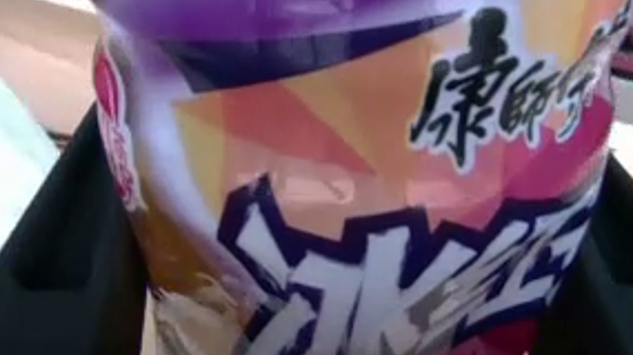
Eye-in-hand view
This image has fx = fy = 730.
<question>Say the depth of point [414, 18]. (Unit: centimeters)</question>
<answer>6.2 cm.</answer>
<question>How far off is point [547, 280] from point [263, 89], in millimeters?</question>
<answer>42 mm.</answer>
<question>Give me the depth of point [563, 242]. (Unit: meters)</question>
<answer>0.083 m.</answer>
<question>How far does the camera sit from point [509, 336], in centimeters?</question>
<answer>8.9 cm.</answer>
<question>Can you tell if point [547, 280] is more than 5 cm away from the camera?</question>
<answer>Yep.</answer>
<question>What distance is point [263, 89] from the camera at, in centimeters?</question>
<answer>6.6 cm.</answer>
